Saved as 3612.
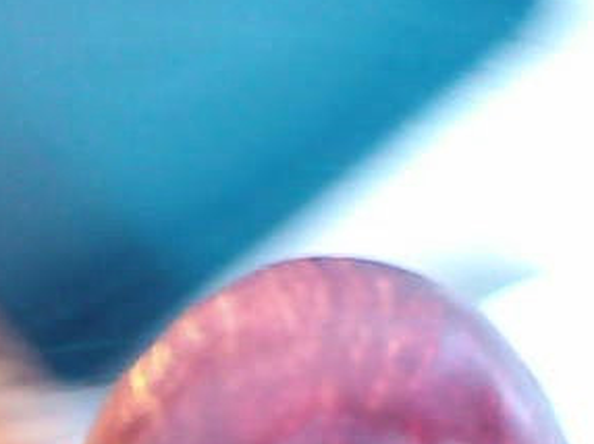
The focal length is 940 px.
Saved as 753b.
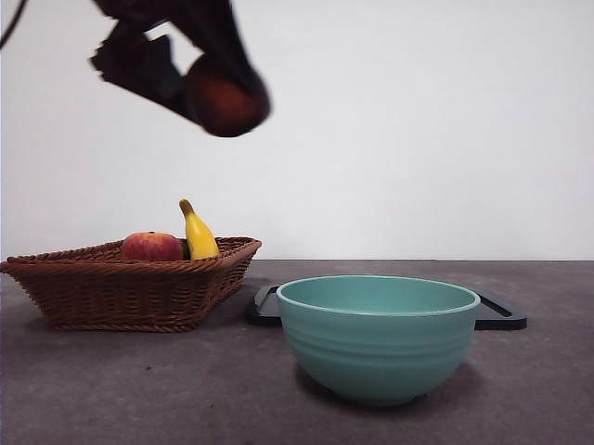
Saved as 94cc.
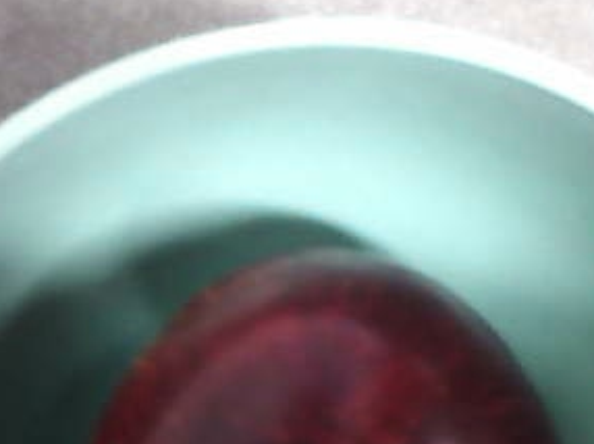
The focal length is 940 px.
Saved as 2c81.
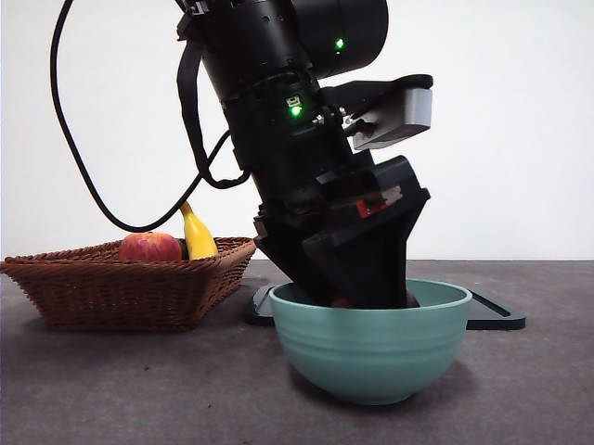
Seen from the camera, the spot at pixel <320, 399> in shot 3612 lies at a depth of 9.3 centimetres.
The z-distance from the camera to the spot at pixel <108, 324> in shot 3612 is 30.8 centimetres.
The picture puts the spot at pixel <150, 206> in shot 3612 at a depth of 32.7 centimetres.
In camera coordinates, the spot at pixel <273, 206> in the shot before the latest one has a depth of 14.9 centimetres.
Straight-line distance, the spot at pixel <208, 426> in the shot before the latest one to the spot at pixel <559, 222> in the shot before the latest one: 6.3 centimetres.
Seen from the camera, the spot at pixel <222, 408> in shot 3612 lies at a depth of 9.4 centimetres.
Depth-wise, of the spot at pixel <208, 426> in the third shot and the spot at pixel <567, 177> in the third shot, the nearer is the spot at pixel <208, 426> in the third shot.
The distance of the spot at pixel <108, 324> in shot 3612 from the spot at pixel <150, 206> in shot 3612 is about 4.5 centimetres.
